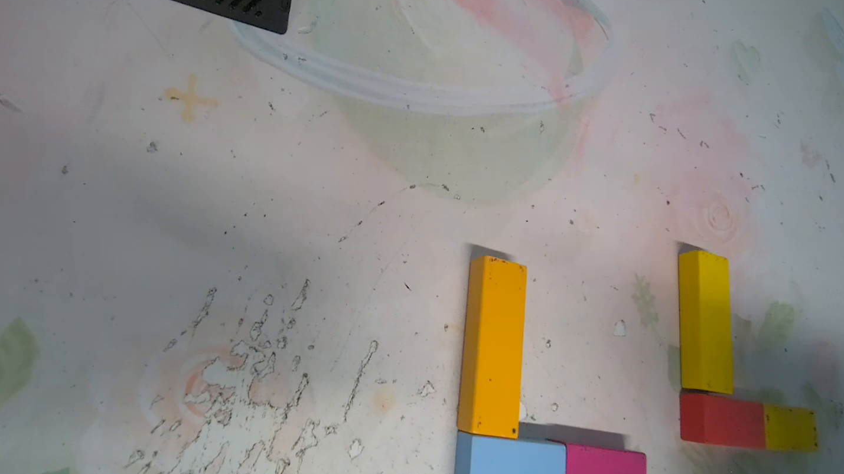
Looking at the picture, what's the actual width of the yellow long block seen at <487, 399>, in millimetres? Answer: 32 mm.
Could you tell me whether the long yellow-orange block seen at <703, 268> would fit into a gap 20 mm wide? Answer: Nope.
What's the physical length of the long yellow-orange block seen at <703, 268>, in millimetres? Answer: 89 mm.
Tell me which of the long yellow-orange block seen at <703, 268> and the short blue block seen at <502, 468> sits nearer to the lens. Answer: The short blue block.
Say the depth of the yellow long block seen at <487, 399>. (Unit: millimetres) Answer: 207 mm.
